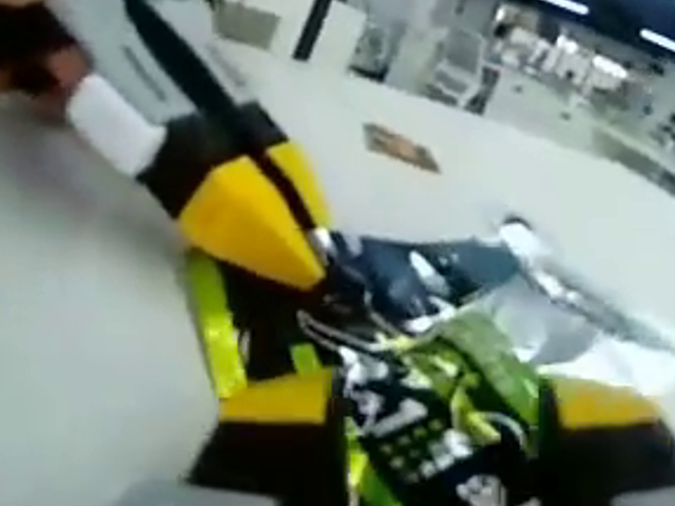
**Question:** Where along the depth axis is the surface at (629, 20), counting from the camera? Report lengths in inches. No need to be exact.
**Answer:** About 166 inches.

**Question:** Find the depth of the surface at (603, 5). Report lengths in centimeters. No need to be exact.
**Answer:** About 432 centimeters.

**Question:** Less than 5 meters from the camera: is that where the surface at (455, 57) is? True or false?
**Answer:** True.

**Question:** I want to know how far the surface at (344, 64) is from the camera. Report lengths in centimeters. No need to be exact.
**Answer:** About 209 centimeters.

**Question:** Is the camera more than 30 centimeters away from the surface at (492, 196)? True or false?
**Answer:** True.

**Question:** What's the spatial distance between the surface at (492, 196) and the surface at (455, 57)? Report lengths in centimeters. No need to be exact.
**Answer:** About 328 centimeters.

